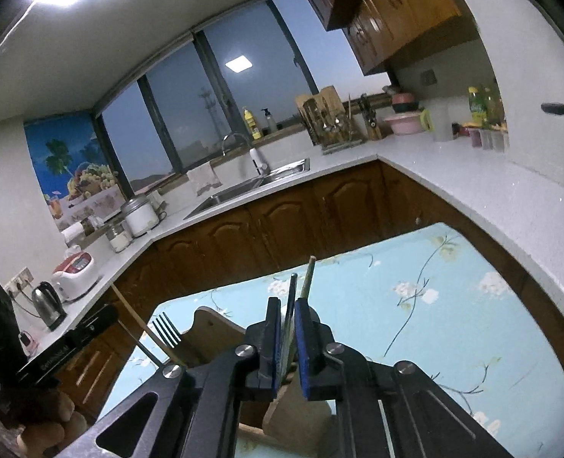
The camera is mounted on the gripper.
the spot at pixel (302, 61) depth value (centimeters): 145
the spot at pixel (391, 153) to the spot at pixel (427, 209) depth separation (centimeters): 29
the spot at pixel (298, 187)–the spot at pixel (210, 194) distance (centimeters): 90
camera depth of the spot at pixel (150, 98) (centimeters): 165
less depth (the spot at pixel (210, 194) vs the spot at pixel (298, 187)): spot at pixel (298, 187)
